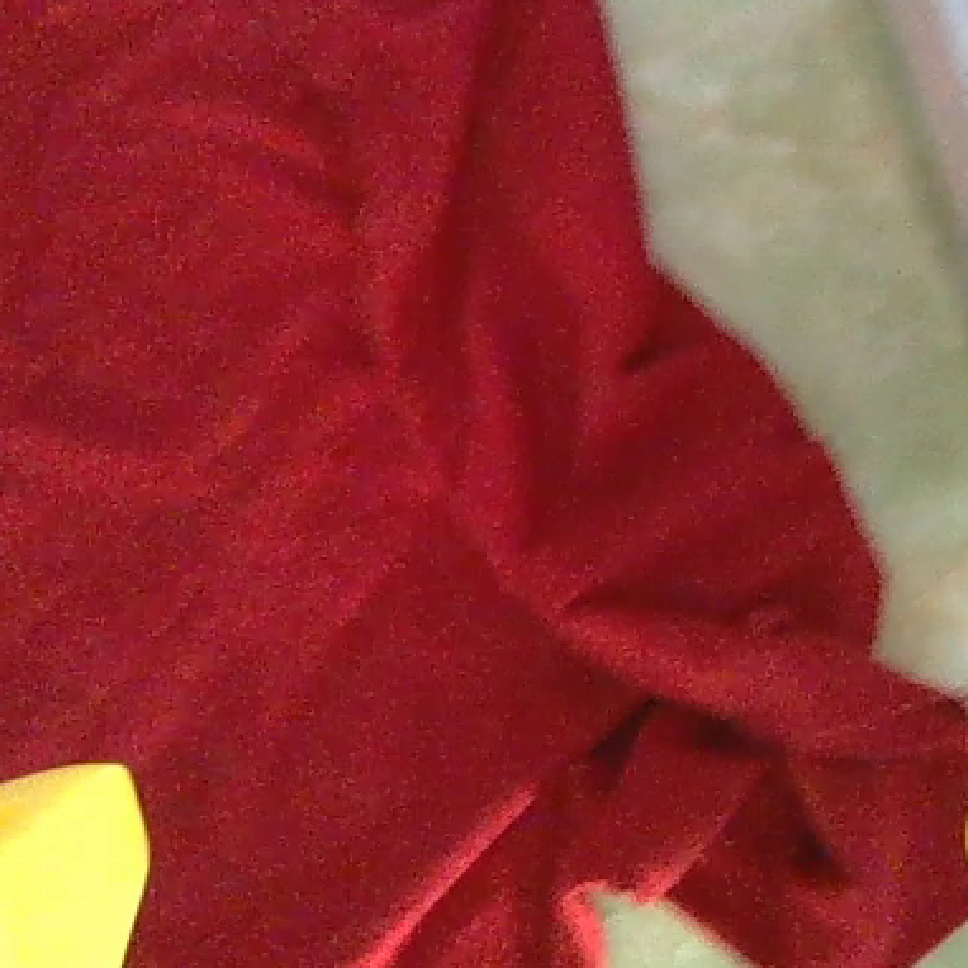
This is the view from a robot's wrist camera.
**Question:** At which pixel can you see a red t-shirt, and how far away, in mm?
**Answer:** <229, 368>, 342 mm

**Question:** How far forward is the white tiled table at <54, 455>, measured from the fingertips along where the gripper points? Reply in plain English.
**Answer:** I don't see any white tiled table in this image.

